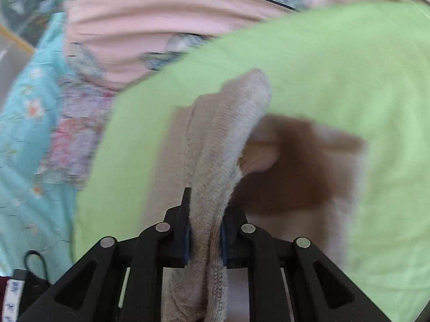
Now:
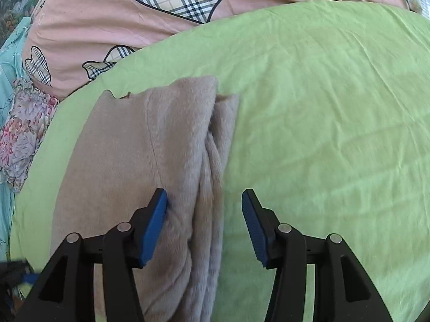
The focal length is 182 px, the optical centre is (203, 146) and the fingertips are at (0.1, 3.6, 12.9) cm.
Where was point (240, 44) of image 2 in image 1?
[354, 48]
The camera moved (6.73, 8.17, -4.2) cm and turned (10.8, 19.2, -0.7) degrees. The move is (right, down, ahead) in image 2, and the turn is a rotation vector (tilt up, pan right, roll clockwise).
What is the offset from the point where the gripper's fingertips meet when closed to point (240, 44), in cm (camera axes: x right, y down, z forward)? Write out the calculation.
Match in image 1: (354, 48)
Lens distortion: too large to triangulate
Depth by eye ≈ 25.1 cm
Right of the camera ≈ 5.8 cm
Down from the camera ≈ -16.2 cm
Offset = (right, down, depth) − fingertips = (5.8, -16.2, 25.1) − (0.1, 3.6, 12.9) = (5.7, -19.8, 12.2) cm
Would closing now pinch that exact spot? no
